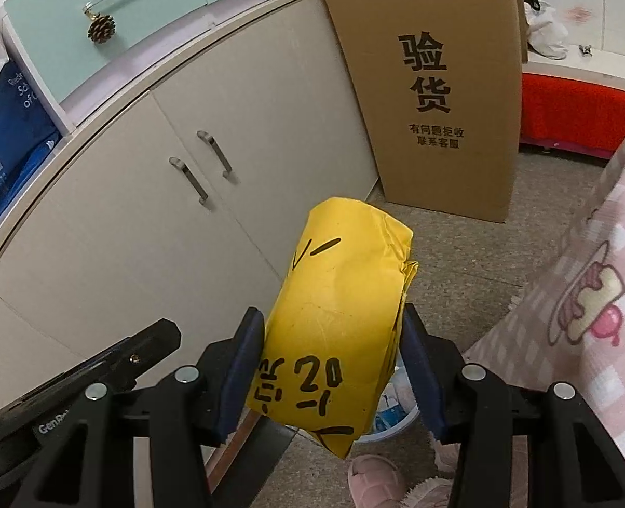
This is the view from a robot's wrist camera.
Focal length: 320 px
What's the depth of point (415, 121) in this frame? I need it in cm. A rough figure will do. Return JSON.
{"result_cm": 79}
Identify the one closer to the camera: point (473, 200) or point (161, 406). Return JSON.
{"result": "point (161, 406)"}
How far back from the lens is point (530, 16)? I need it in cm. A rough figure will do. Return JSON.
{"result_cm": 66}
